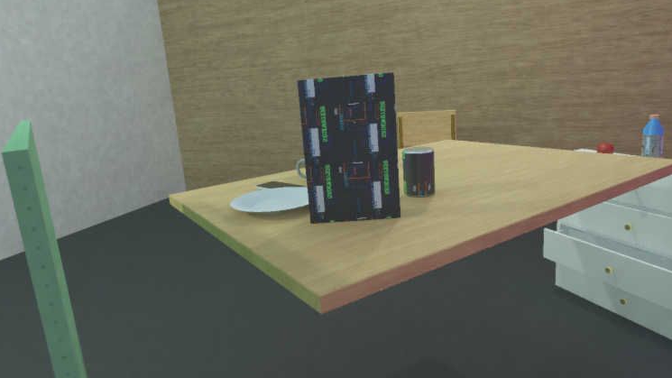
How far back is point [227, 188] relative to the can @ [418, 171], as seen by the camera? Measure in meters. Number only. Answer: 0.28
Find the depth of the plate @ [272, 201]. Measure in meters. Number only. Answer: 1.12
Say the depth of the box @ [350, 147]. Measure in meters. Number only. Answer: 0.90
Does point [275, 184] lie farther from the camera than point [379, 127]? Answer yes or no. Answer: yes
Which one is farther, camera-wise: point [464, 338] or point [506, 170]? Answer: point [464, 338]
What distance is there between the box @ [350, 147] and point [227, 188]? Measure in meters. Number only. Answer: 0.56
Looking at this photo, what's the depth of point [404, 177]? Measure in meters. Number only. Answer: 1.08
